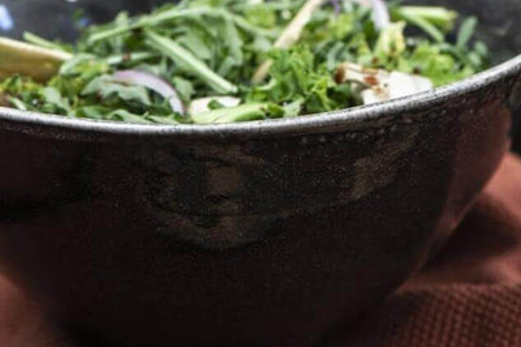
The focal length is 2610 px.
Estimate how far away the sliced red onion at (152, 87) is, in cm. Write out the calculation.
Endpoints: (114, 72), (185, 109)
Real size ≈ 3.2 cm
Apparent size = √((185 - 114)² + (109 - 72)²) = 80 px
Distance from the camera = focal length · real size / apparent size = 2610 · 3.2 / 80 = 104.4 cm
